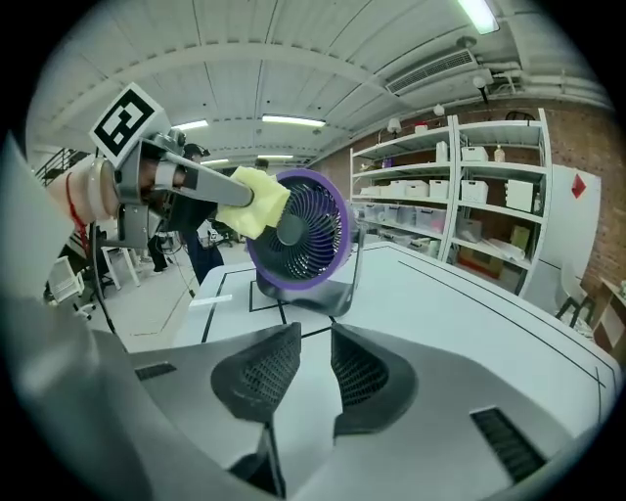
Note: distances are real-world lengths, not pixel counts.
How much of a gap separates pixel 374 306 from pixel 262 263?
7.18 inches

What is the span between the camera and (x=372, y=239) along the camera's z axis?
84.93 inches

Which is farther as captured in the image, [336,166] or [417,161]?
[336,166]

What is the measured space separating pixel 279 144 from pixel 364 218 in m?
3.970

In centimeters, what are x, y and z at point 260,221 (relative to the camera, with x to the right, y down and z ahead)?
(-6.8, -3.7, 17.2)

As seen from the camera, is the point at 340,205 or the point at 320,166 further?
the point at 320,166

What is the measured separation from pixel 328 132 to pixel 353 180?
2001mm

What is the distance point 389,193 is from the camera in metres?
2.061

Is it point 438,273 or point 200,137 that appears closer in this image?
point 438,273

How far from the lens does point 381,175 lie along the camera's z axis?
7.911 ft

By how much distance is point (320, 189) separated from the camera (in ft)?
0.585

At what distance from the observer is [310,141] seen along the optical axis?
164.23 inches

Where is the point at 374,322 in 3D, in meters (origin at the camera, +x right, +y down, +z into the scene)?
(0.081, 0.098, 0.188)

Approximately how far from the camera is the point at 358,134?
3.092m

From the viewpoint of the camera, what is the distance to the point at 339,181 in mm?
4405

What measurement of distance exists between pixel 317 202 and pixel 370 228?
2.888m

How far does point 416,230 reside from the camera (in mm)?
1768

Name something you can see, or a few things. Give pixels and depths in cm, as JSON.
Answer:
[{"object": "fan", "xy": [298, 230], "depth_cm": 18.1}]
